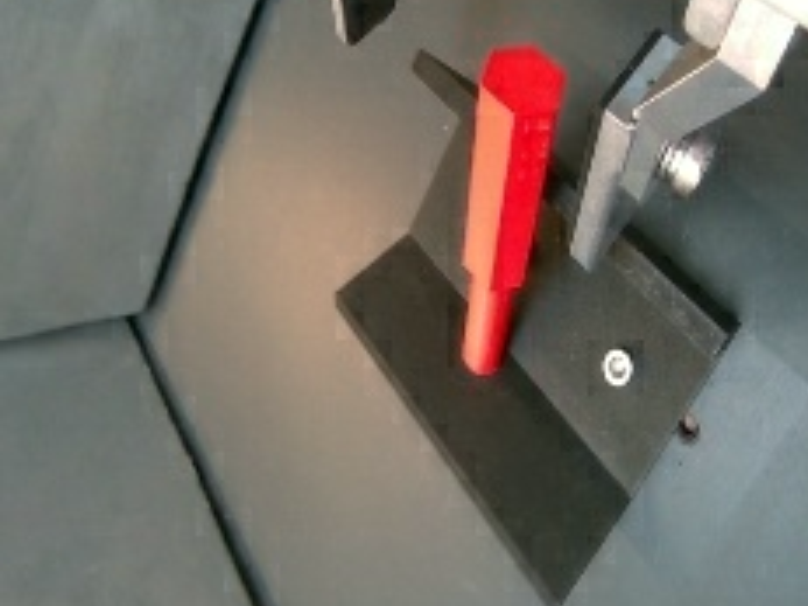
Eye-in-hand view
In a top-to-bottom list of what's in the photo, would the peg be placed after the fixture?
no
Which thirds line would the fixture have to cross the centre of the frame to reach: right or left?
left
